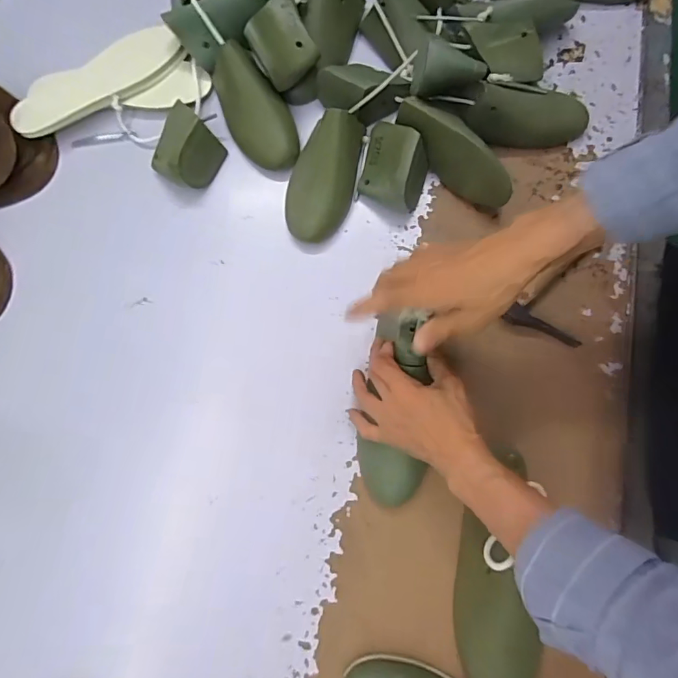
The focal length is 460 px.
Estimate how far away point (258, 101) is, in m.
0.545
